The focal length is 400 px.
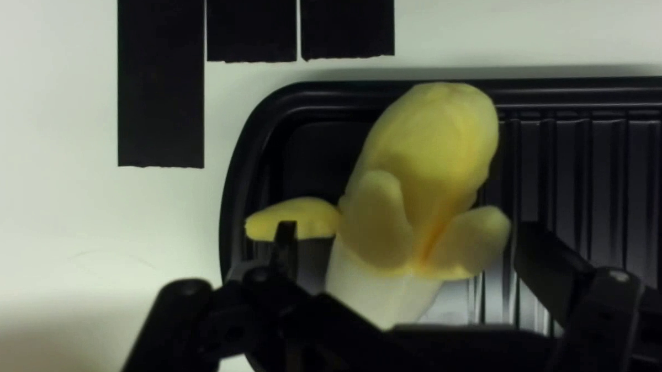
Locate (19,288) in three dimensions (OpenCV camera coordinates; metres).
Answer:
(-0.183, 0.060, 0.236)

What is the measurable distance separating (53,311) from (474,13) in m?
0.287

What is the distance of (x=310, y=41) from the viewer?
21.6 centimetres

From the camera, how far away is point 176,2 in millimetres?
221

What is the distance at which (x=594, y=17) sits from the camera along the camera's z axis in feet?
0.673

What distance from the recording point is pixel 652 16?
0.203 meters

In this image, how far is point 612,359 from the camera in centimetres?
7.8

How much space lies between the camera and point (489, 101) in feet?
0.501

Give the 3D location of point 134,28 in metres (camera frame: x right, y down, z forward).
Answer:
(-0.109, -0.087, 0.224)

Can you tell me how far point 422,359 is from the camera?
0.254ft

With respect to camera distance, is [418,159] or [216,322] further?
[418,159]

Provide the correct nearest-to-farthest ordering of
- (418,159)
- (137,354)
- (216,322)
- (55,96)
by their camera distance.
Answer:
(137,354) → (216,322) → (418,159) → (55,96)

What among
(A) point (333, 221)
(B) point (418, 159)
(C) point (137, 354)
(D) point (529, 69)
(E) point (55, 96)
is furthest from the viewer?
(E) point (55, 96)

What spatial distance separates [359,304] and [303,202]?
2.11 inches

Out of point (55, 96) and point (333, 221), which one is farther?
point (55, 96)

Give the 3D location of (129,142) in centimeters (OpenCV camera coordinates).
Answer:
(-11.4, -2.5, 22.7)

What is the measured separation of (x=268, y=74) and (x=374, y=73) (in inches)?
2.25

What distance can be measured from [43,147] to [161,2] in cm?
10.8

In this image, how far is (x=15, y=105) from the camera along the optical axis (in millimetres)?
231

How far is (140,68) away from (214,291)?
164 mm

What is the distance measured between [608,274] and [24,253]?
0.284 meters

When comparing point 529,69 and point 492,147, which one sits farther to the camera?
point 529,69

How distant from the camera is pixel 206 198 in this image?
0.226 m
